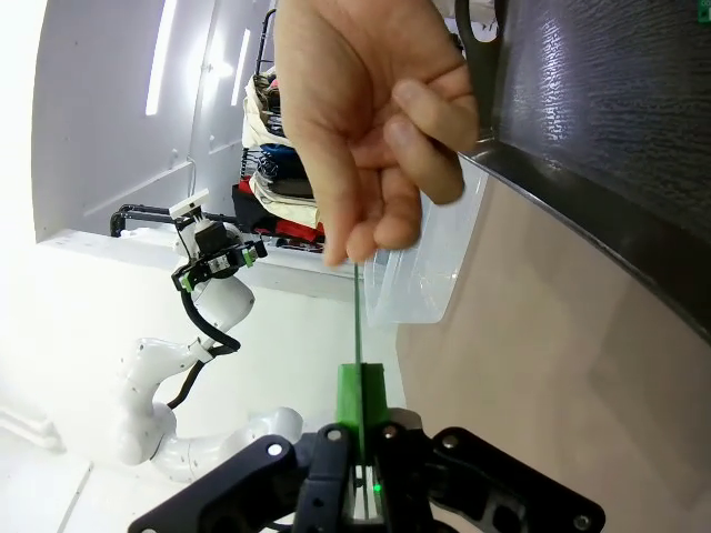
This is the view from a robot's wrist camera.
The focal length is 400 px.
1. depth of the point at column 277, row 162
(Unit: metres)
1.743
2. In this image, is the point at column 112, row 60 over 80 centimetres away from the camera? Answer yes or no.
yes
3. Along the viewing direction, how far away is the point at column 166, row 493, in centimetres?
255.0
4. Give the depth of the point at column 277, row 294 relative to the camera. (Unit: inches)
71.5
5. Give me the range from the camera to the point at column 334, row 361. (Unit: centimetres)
197.1
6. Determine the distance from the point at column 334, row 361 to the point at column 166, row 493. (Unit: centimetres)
195.6
